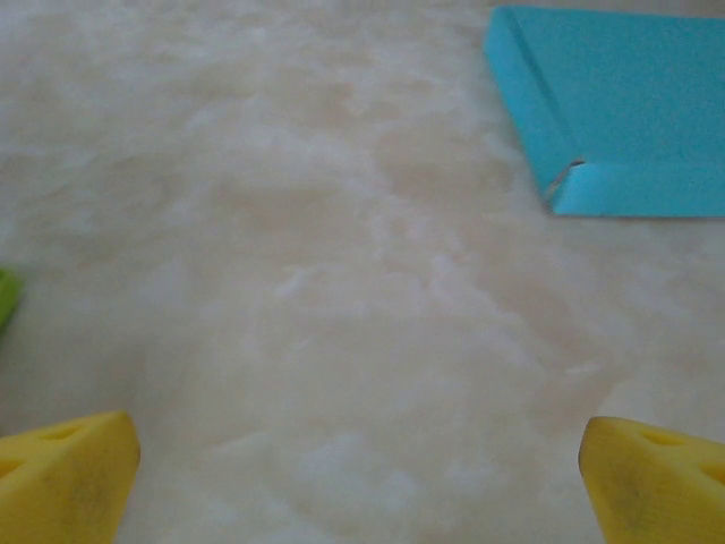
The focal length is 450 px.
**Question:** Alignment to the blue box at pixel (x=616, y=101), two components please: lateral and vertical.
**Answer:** right 12.8 centimetres and up 5.4 centimetres

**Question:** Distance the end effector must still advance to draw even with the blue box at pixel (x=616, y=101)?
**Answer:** 16.7 centimetres

